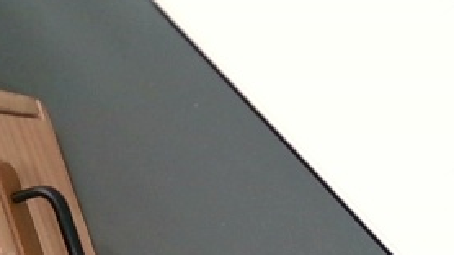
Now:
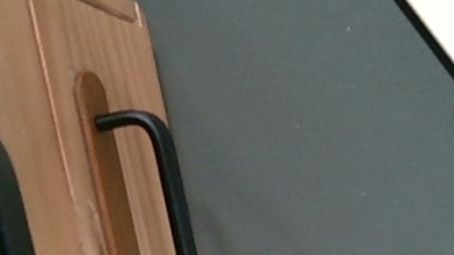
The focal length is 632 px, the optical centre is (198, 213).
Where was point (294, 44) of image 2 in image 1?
[159, 120]
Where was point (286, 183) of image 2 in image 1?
[166, 223]
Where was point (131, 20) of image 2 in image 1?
[34, 116]
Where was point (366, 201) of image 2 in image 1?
[226, 229]
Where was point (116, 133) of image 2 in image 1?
[28, 202]
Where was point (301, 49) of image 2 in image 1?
[164, 123]
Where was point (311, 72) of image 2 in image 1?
[173, 139]
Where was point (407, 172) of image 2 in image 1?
[252, 204]
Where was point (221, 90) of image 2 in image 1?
[109, 158]
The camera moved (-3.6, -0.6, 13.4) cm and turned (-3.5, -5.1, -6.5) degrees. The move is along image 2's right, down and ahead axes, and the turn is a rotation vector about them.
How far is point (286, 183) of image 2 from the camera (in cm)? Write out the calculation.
In image 1: (166, 223)
Lens distortion: small
With the camera's turn undone = (166, 223) rotated by (3.5, 5.1, 6.5) degrees = (223, 184)
Shift in x = 223 − 286 = -63 px
Pixels from centre = 223 − 198 = 25 px
Depth = (focal length × move right − pixels from centre × move ahead) ÷ shift = (632 × (-3.6) − 25 × 13.4) ÷ (-63) = (-2275.2 − 335) ÷ (-63) = -2610.2 ÷ (-63) = 41.4 cm
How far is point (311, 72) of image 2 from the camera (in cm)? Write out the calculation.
In image 1: (173, 139)
Lens distortion: small
With the camera's turn undone = (173, 139) rotated by (3.5, 5.1, 6.5) degrees = (240, 100)
Shift in x = 240 − 311 = -71 px
Pixels from centre = 240 − 198 = 42 px
Depth = (focal length × move right − pixels from centre × move ahead) ÷ shift = (632 × (-3.6) − 42 × 13.4) ÷ (-71) = (-2275.2 − 562.8) ÷ (-71) = -2838 ÷ (-71) = 40.0 cm
